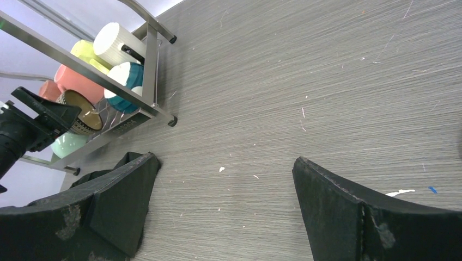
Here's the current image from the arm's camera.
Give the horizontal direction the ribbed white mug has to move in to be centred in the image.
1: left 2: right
2: right
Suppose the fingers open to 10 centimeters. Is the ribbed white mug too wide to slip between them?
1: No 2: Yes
1: No
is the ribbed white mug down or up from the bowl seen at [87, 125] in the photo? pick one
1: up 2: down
1: up
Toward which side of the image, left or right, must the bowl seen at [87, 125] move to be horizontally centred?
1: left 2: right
2: right
